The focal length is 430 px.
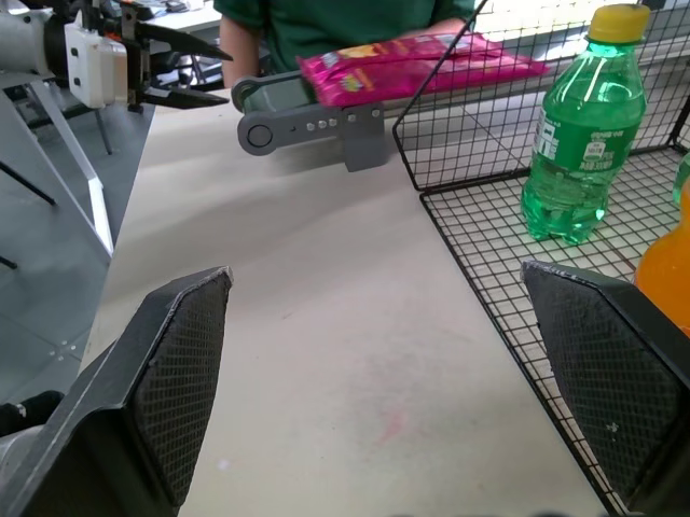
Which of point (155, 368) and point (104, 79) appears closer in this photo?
point (155, 368)

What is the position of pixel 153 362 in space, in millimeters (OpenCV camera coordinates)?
(-27, 16, 63)

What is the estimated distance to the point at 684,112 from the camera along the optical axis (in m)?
0.417

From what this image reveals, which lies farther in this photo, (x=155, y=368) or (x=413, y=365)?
(x=413, y=365)

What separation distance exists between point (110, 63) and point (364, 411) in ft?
1.044

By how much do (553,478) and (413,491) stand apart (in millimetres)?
68

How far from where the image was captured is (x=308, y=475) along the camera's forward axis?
22.1cm

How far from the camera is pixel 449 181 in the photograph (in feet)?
1.330

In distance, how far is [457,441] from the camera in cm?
22.4

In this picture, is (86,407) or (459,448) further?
(459,448)

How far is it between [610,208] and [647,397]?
0.343 metres

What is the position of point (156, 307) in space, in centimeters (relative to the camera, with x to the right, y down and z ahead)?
(-3.1, 0.9, 7.4)

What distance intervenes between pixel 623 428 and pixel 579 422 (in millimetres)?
13

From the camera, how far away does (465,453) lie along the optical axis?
0.218 meters

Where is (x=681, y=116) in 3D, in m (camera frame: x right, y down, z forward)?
(0.342, -0.138, 0.417)

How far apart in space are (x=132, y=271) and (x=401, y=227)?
0.774 ft

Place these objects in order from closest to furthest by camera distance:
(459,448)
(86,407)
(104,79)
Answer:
(86,407)
(459,448)
(104,79)

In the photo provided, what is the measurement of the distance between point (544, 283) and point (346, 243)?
266 mm

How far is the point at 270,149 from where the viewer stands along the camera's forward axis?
408 millimetres

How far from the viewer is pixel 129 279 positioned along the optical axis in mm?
361

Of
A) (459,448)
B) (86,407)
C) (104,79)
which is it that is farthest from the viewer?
(104,79)

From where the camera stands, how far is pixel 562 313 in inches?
3.36

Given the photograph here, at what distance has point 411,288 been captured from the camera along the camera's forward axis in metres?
0.310
